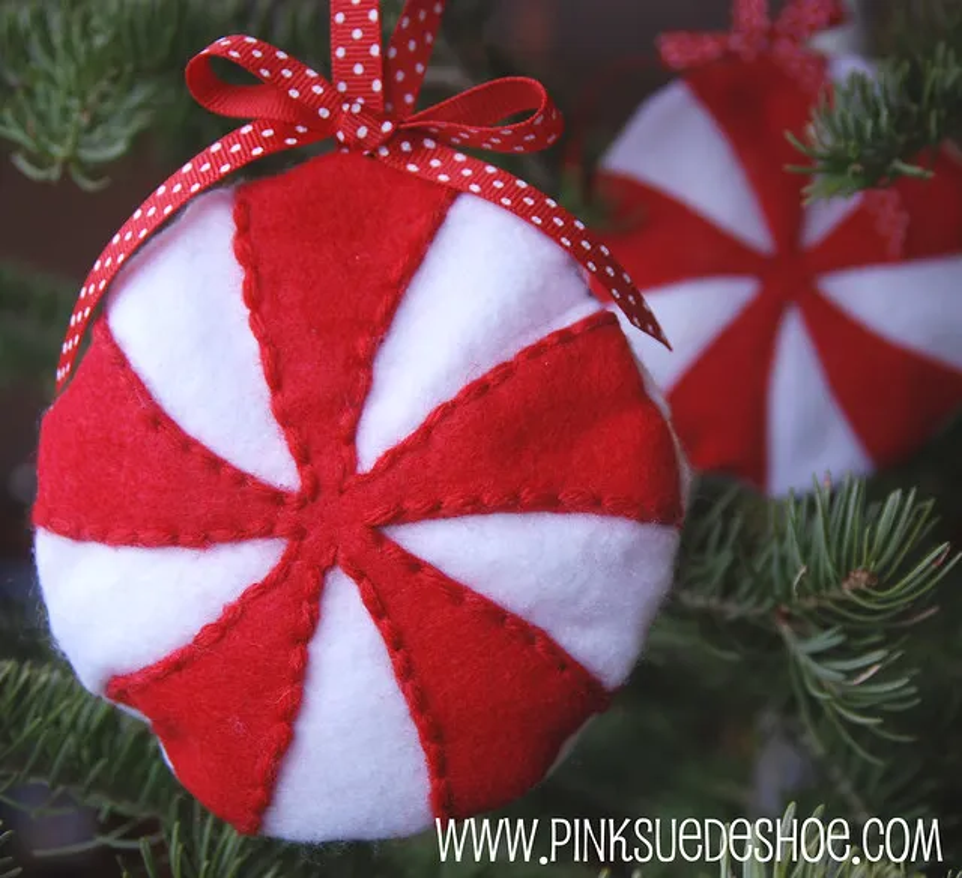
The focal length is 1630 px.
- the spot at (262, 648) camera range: 224 millimetres
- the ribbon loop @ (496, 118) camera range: 250 millimetres
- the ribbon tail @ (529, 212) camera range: 237 millimetres
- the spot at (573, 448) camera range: 232 millimetres
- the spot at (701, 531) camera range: 274 millimetres
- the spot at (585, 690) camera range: 232 millimetres
